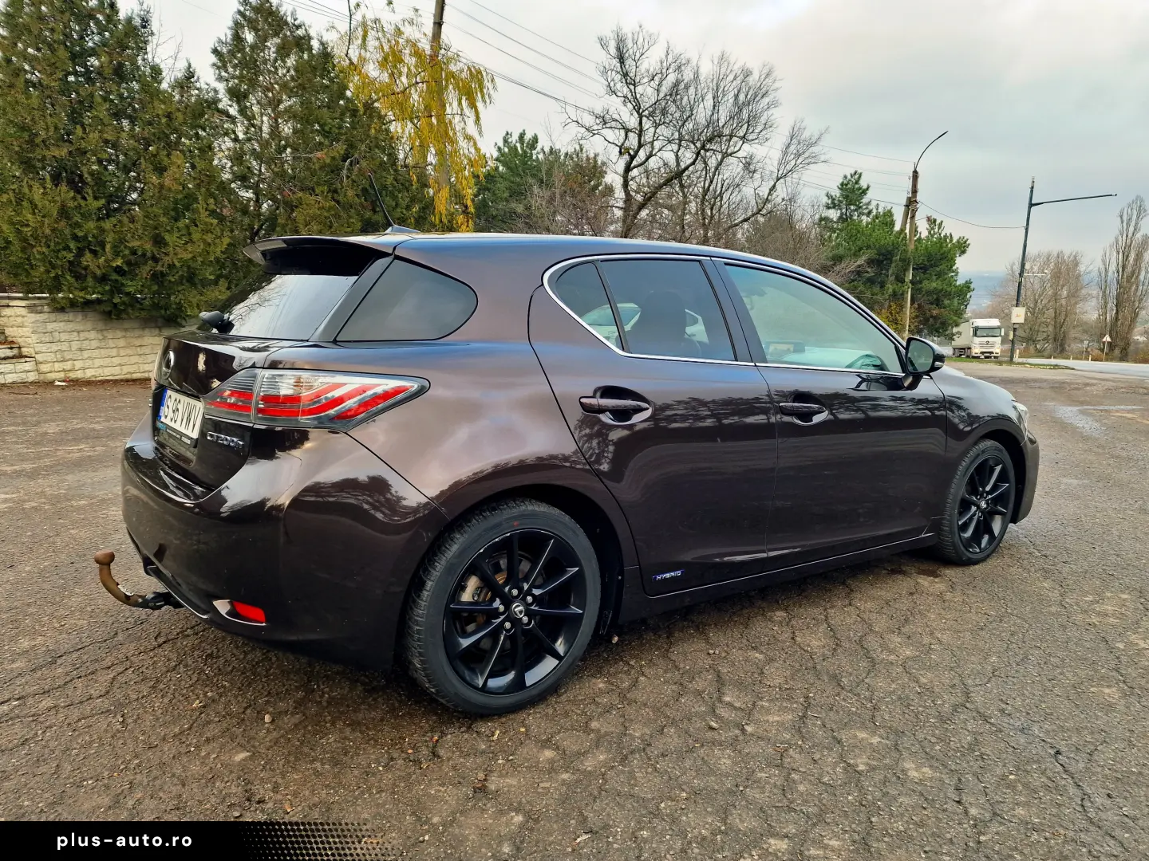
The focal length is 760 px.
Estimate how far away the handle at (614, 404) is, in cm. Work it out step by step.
Opposite edges: (580, 404), (649, 409)
True span ≈ 20.6 cm
Span in the image = √((649 − 580)² + (409 − 404)²) = 69 px
Distance from the camera = focal length × true span ÷ span in the image = 760 × 20.6 ÷ 69 = 226.9 cm
